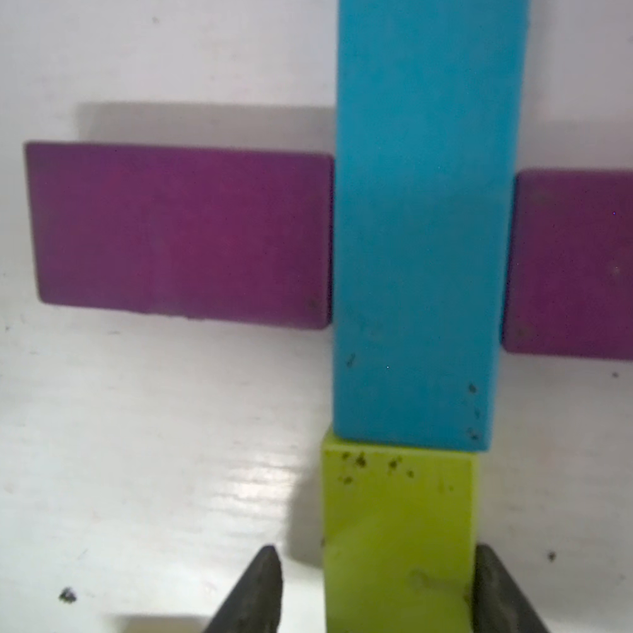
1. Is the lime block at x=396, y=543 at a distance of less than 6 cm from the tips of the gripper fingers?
yes
